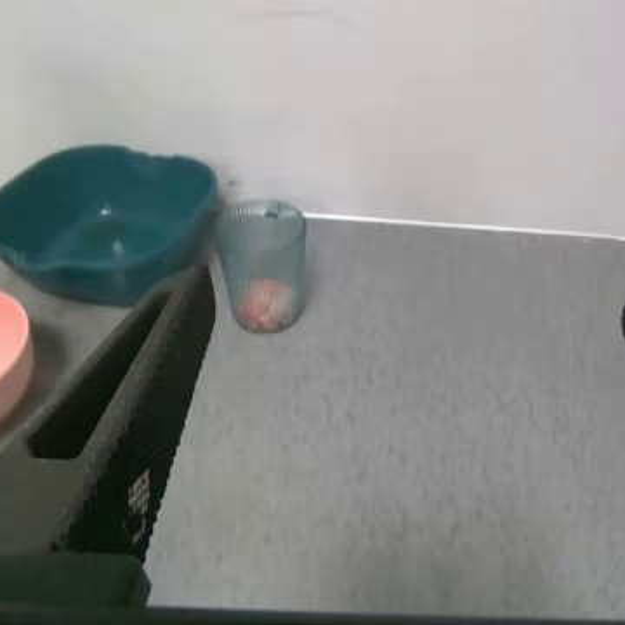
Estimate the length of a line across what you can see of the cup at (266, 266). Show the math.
Real size ≈ 7.9 cm
Endpoints: (220, 265), (304, 267)
Apparent size = √((304 - 220)² + (267 - 265)²) = 84 px
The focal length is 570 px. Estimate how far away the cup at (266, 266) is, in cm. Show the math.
Distance from the camera = focal length · real size / apparent size = 570 · 7.9 / 84 = 53.6 cm
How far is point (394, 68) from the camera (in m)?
0.60
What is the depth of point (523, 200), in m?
0.70
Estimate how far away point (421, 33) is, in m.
0.57
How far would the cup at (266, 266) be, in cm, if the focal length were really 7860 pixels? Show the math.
Distance from the camera = focal length · real size / apparent size = 7860 · 7.9 / 84 = 739.2 cm
